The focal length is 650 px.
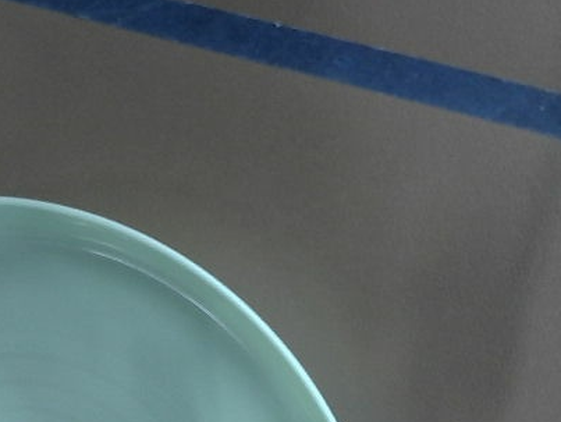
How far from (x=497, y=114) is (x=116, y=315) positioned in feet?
0.337

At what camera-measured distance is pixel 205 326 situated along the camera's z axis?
0.156 meters

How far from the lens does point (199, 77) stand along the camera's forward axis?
0.521 feet

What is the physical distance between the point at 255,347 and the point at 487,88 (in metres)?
0.081

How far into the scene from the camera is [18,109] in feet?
0.536

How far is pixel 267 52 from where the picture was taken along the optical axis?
15.7 cm

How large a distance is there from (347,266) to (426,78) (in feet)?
0.156

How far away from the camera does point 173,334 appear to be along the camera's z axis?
0.157 m

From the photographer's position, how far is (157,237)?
0.525 feet

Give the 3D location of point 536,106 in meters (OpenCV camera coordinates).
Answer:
(0.058, -0.024, 0.151)

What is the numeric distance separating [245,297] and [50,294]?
49mm

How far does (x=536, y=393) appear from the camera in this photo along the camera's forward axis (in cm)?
15.2

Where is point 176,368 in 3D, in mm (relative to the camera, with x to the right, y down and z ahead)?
(-26, 39, 158)

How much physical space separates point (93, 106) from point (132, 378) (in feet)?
0.224

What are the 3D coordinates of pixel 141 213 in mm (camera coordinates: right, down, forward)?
(-35, 1, 160)

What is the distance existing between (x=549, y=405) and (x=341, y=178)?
2.84 inches

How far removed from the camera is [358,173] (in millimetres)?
155

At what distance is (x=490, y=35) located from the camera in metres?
0.152
